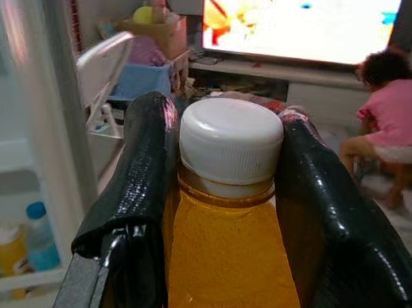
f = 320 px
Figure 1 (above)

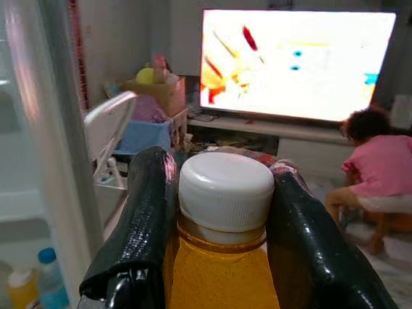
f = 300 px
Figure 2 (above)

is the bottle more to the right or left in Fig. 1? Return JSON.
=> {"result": "left"}
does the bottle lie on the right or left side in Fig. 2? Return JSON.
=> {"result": "left"}
